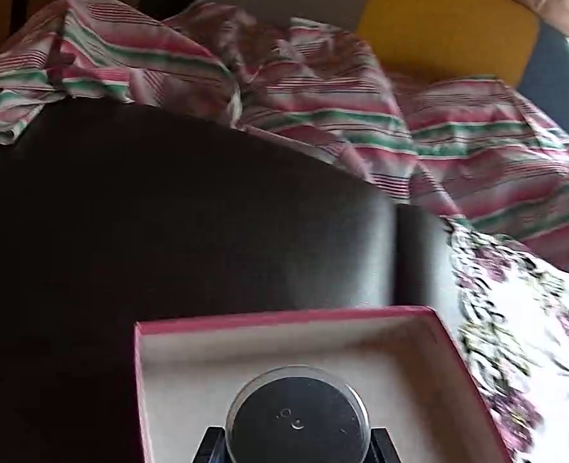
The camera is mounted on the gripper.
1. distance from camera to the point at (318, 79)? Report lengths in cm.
58.0cm
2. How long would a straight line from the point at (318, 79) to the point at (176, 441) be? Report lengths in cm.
54.3cm
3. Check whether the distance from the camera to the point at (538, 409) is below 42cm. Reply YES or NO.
YES
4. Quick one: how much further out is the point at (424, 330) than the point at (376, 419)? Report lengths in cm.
3.7cm
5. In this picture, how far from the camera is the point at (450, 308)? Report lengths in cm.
29.9cm
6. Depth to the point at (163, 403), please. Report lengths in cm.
17.6cm
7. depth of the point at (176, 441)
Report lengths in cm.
16.3cm
